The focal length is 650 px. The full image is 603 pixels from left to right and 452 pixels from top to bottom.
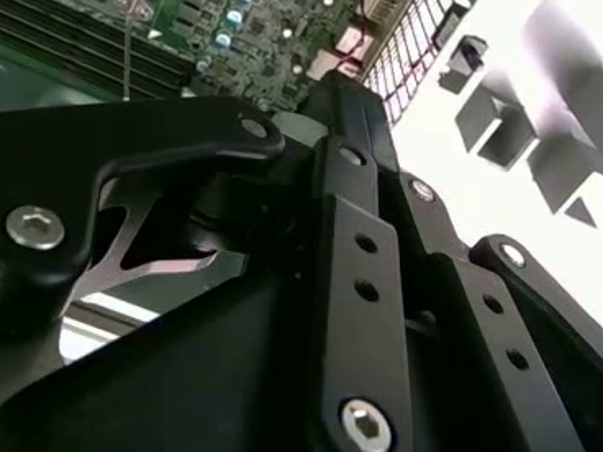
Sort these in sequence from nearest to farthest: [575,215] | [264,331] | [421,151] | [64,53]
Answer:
[264,331] < [421,151] < [64,53] < [575,215]

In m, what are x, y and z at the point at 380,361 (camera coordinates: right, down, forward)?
(0.009, 0.015, 0.077)

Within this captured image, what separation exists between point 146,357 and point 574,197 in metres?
0.36

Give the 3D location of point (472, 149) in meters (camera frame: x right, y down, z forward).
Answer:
(0.096, -0.043, 0.362)

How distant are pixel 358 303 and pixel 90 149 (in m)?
0.04

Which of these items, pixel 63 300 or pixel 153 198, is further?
pixel 153 198

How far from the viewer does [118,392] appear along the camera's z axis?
67 mm

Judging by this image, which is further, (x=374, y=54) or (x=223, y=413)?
(x=374, y=54)

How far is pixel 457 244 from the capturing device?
11.9cm

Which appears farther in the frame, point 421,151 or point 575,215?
point 575,215

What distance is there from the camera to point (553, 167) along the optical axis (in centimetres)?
40.2

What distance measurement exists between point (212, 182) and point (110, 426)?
0.05m

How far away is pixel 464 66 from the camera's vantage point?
199mm

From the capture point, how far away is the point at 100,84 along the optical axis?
0.37 metres

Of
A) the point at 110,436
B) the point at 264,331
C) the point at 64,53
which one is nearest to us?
the point at 110,436

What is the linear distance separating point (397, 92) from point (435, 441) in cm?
17.8

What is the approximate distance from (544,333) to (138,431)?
0.07 meters

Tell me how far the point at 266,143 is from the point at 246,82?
26.4 cm

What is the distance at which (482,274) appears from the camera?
0.10m

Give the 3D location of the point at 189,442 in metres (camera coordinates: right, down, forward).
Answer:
(-0.011, 0.021, 0.067)

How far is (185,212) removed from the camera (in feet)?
0.36

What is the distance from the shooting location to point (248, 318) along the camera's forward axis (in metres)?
0.08

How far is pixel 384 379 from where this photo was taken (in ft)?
0.24
